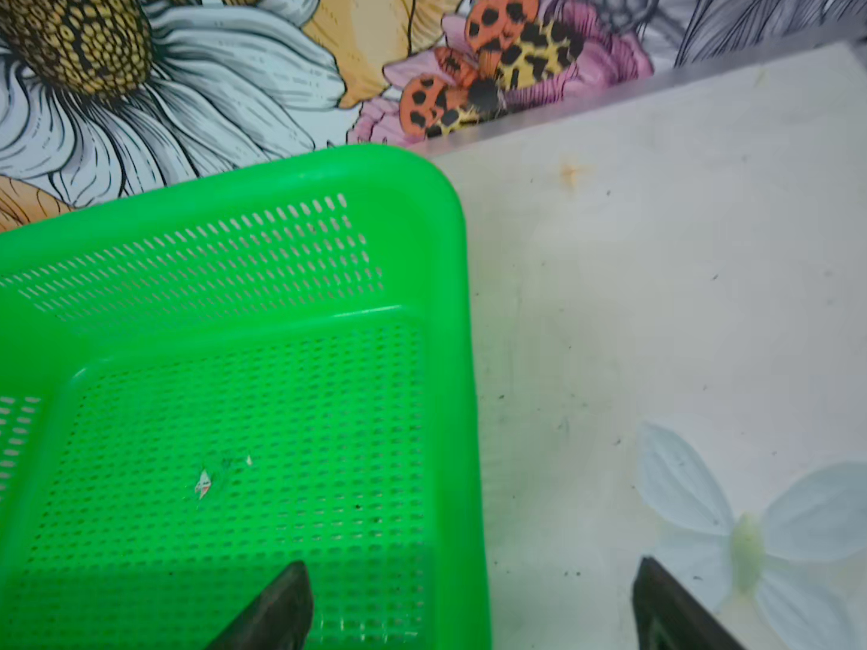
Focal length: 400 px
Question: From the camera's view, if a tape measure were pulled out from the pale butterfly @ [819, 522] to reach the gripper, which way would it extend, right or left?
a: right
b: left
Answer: b: left

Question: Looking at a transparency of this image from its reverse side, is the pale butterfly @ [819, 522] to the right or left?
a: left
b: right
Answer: a: left

